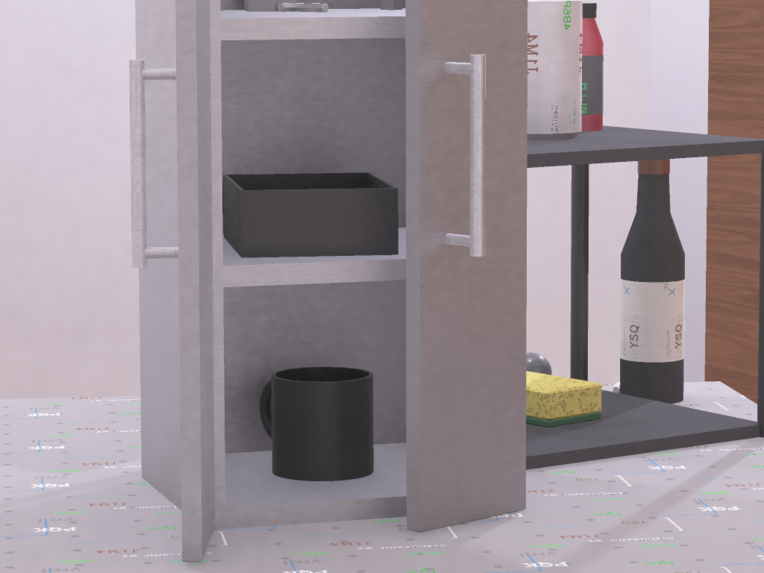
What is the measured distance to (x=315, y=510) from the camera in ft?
6.855

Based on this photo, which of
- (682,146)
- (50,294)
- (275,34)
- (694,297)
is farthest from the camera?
(694,297)

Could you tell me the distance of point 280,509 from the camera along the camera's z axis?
208.1 cm

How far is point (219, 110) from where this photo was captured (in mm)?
2031

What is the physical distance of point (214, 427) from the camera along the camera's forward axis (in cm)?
205.8

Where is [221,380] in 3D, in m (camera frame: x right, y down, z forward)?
(-0.118, 0.069, 2.055)

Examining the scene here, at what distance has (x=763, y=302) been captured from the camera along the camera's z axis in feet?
7.954

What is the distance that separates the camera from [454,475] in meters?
2.066

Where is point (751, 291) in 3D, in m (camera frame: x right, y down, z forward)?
(0.880, 0.012, 6.658)

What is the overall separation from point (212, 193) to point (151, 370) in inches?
9.19

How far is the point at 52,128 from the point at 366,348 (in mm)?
783

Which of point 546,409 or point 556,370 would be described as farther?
point 556,370

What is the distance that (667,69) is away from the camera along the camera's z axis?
14.968 ft

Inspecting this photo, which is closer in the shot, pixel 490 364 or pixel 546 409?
pixel 490 364

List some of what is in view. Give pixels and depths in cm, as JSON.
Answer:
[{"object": "bottle", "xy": [653, 294], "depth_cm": 259.7}, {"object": "bin", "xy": [310, 215], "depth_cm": 209.9}]

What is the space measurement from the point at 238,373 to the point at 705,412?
46.3cm

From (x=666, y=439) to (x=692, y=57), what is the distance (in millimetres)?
2259

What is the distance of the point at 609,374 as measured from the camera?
309.9cm
